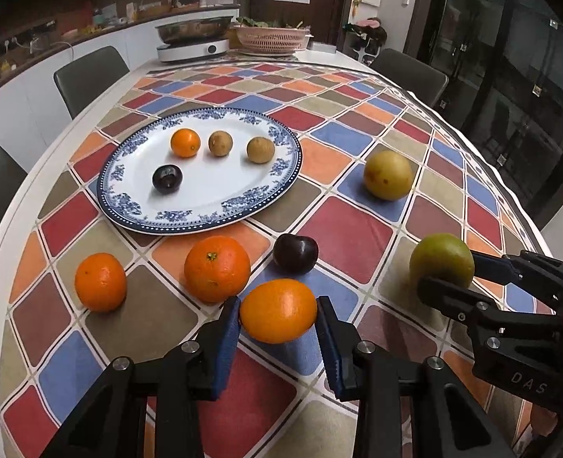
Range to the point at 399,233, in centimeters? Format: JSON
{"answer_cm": 19.8}
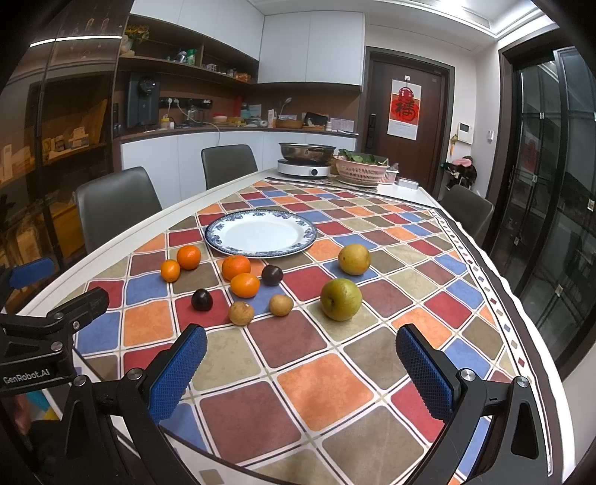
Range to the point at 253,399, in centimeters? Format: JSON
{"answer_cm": 17.0}
